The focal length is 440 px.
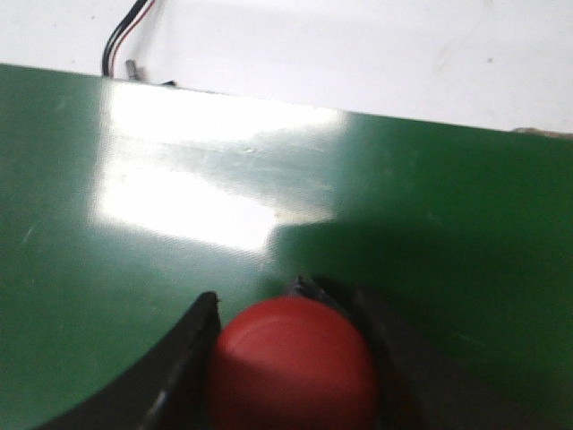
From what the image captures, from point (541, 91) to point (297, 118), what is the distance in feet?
0.493

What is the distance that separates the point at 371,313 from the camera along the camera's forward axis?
3.84 inches

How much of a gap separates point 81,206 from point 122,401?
5.18 inches

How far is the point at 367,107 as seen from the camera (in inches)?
9.77

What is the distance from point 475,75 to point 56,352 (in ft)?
0.804

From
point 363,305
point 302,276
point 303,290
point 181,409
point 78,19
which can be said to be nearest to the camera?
point 181,409

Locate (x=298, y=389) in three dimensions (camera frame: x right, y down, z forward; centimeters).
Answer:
(0.3, 3.6, 8.6)

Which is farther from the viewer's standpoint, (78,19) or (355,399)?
(78,19)

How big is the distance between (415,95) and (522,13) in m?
0.073

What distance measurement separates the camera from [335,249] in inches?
6.80

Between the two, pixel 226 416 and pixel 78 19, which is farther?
pixel 78 19

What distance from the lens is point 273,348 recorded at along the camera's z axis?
9.0 centimetres

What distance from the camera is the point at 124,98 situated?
7.25 inches

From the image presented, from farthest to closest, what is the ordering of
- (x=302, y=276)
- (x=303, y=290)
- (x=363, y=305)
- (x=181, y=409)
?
(x=302, y=276) → (x=303, y=290) → (x=363, y=305) → (x=181, y=409)

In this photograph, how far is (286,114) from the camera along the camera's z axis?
178mm

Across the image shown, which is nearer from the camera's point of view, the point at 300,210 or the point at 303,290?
the point at 303,290

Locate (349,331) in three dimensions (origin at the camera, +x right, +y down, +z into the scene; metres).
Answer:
(0.014, 0.028, 0.096)

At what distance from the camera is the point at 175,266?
0.582 feet

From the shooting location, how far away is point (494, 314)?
0.166m

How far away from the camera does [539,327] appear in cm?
16.5

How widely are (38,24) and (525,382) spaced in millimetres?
313

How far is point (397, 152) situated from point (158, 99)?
99 mm

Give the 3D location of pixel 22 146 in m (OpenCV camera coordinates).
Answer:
(-0.109, -0.024, 0.187)
